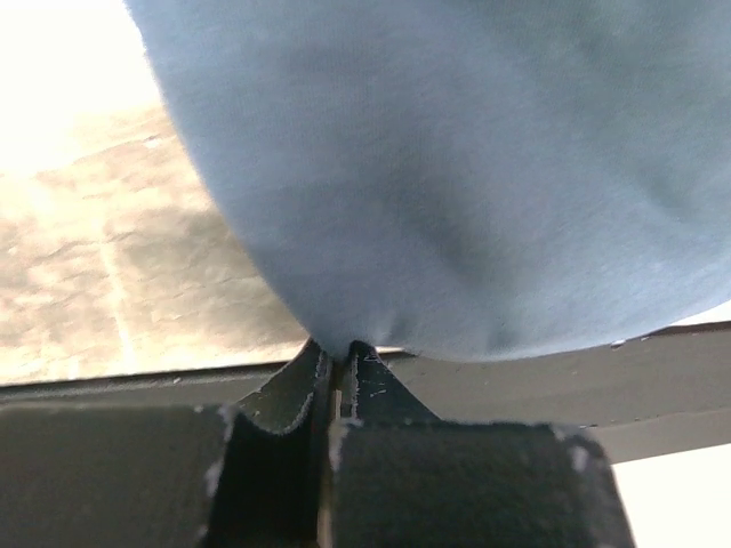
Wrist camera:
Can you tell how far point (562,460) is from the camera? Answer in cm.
3.1 centimeters
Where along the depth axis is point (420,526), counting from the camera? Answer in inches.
1.1 inches
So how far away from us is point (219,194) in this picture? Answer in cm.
11.2 centimeters
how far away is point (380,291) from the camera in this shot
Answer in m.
0.137 meters
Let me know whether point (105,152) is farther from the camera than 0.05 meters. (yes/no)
yes
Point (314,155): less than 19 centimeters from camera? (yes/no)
yes
